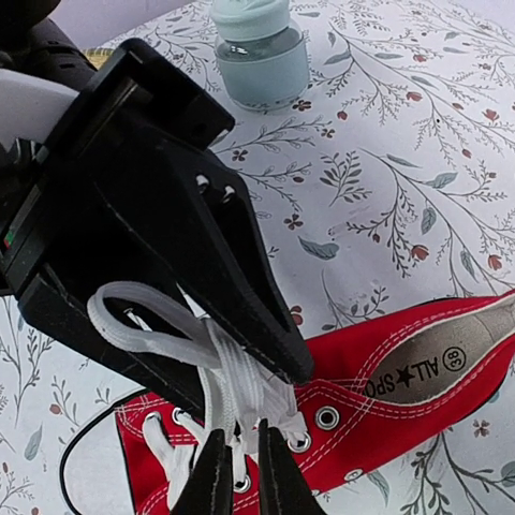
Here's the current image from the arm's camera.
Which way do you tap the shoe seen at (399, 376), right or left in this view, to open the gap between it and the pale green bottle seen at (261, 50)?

right

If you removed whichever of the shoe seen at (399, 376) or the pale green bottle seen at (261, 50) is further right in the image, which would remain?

the pale green bottle

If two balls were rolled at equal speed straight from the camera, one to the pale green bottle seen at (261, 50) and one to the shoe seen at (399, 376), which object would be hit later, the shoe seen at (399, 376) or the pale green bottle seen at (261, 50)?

the pale green bottle

